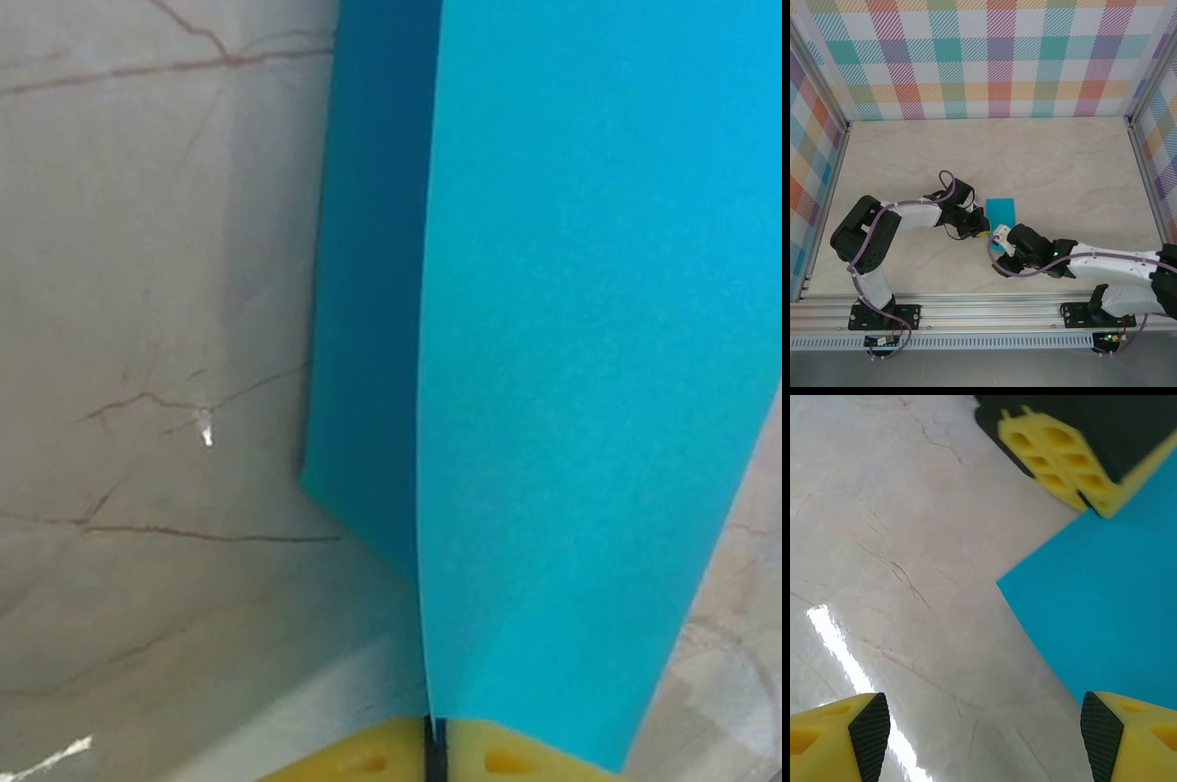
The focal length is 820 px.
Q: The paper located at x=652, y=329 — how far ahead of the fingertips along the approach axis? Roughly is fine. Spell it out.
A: Four centimetres
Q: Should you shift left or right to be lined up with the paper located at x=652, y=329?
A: Right
